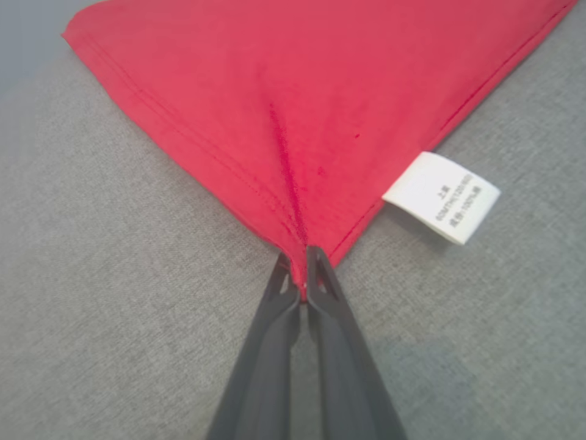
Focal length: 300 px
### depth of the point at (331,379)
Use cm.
6.1 cm

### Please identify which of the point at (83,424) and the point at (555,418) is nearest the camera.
the point at (555,418)

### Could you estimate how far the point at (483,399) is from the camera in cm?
9.5 cm

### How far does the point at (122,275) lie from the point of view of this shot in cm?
13.3 cm

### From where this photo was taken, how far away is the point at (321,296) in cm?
7.9 cm

